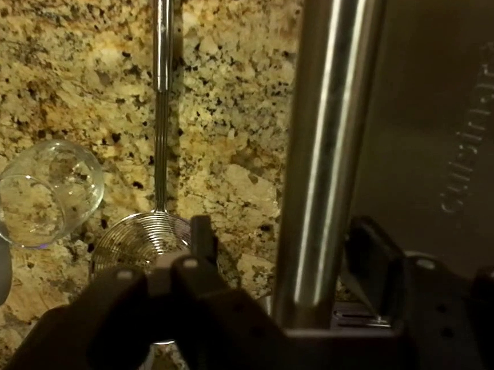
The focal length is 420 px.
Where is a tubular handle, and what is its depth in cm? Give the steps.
Position in the image: (333, 160)
Edge pixels: (287, 156), (356, 166)
Size in the image = √((356 − 287)² + (166 − 156)²) = 70 px
True size ≈ 1.9 cm
Depth = focal length × true size / size in the image = 420 × 1.9 / 70 = 11.4 cm
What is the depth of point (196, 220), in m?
0.162
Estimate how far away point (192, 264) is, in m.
0.124
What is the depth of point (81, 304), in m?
0.104
